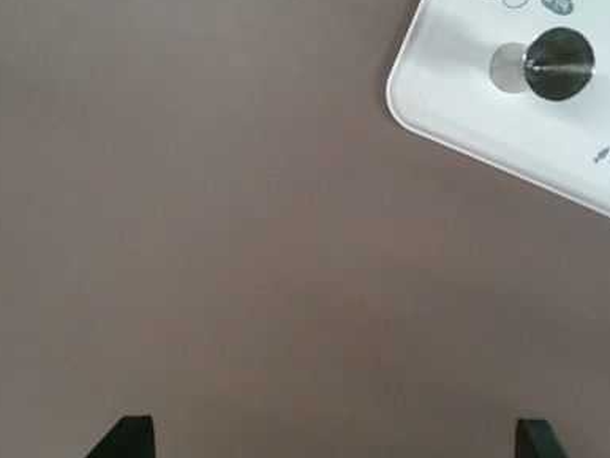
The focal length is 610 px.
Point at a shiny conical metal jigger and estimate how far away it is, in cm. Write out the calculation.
Location: (552, 67)
Edge pixels: (534, 41), (553, 100)
Size in pixels = √((553 - 534)² + (100 - 41)²) = 62 px
True size ≈ 4.0 cm
Depth = focal length × true size / size in pixels = 610 × 4.0 / 62 = 39.4 cm
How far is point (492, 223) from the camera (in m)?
0.540
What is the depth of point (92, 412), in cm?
57.0
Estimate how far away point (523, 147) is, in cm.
52.4
